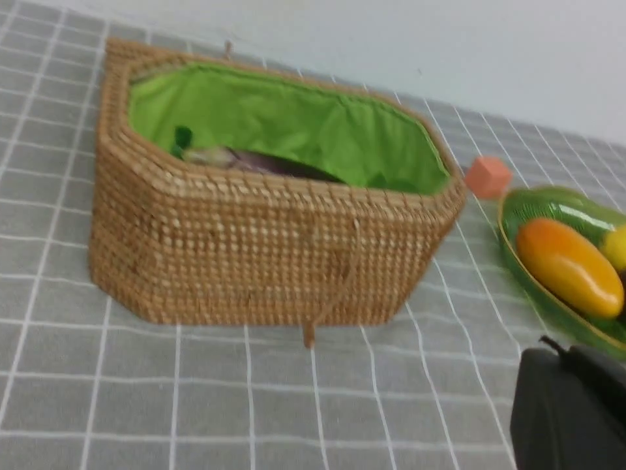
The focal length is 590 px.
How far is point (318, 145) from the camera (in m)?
0.52
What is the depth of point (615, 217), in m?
0.69
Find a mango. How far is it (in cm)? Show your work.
Location: (564, 262)
Opposite edges: (552, 292), (591, 243)
Apparent size = sqrt((591 - 552)**2 + (292 - 243)**2) = 63 px
Physical size ~ 6.2 cm
Distance = focal length * physical size / apparent size = 590 * 6.2 / 63 = 58.1 cm
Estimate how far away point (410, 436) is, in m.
0.42
